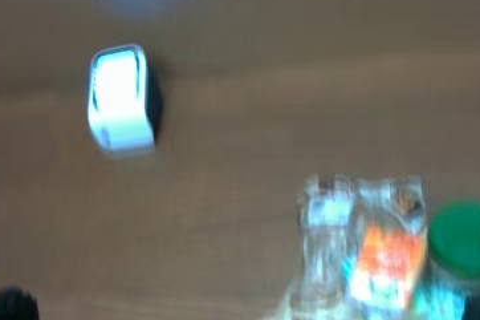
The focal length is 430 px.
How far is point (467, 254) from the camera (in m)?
0.354
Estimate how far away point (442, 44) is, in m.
0.616
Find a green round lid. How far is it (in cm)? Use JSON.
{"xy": [468, 229], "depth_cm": 36.6}
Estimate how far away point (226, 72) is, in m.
0.705
